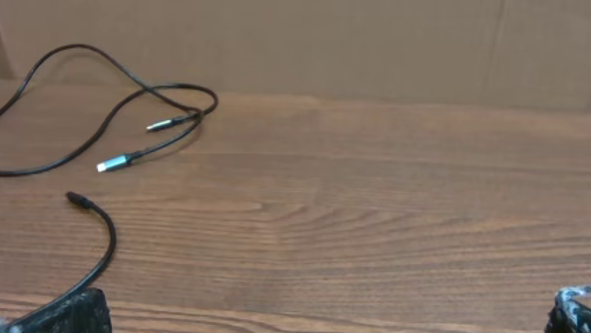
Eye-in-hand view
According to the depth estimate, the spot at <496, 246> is 35.3 cm from the camera.
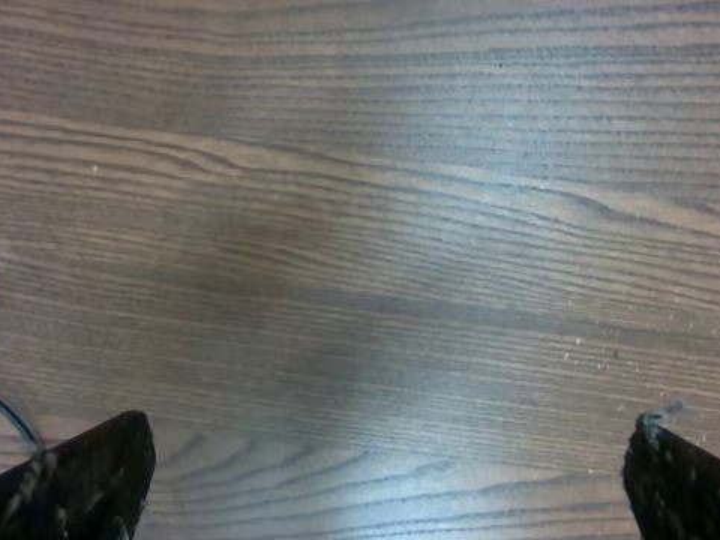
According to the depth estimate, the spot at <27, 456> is 28.7 cm from the camera.
